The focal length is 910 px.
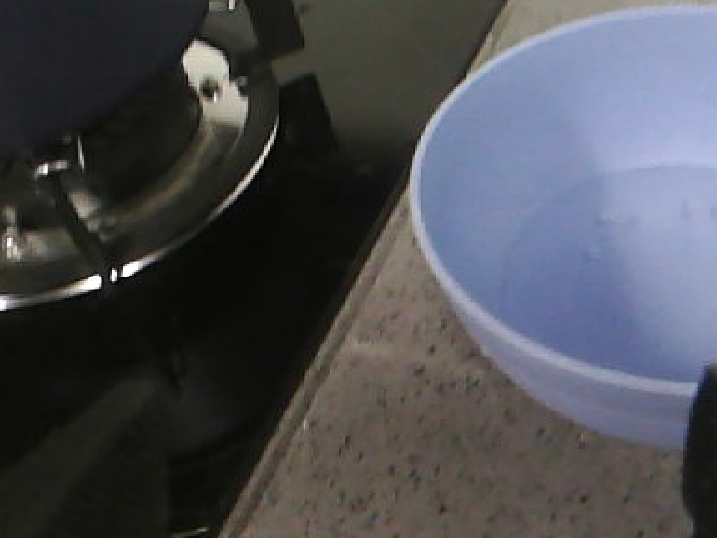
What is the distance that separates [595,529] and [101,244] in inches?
7.95

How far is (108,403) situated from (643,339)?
208 millimetres

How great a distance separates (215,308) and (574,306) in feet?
0.423

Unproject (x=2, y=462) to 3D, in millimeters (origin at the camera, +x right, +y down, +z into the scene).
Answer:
(-113, 61, 310)

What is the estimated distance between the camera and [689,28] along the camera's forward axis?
287mm

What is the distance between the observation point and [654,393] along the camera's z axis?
19.6 centimetres

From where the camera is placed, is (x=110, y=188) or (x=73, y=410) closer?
(x=73, y=410)

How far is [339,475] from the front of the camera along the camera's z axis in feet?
0.931

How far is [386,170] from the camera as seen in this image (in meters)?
0.366

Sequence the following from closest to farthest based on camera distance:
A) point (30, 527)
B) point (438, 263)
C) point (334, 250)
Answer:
point (30, 527), point (438, 263), point (334, 250)

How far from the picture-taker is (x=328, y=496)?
281 mm

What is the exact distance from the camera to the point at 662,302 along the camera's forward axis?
0.287 meters

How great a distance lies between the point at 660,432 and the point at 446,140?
107 mm

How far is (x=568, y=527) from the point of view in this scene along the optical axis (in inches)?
10.11

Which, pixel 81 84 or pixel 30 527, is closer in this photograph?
pixel 30 527

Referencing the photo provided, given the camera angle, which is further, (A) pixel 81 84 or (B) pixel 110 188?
(B) pixel 110 188

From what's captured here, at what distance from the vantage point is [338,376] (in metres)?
0.308

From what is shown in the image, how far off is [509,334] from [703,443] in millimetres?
104

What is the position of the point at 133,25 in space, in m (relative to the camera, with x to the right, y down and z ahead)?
(-0.075, -0.082, 0.307)

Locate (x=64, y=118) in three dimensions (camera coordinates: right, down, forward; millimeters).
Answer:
(-97, -50, 309)

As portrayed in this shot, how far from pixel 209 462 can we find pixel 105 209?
0.118 m

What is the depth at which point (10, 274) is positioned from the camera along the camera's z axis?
14.01 inches

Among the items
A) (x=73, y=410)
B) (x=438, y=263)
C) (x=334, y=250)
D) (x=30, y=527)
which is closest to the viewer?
(x=30, y=527)
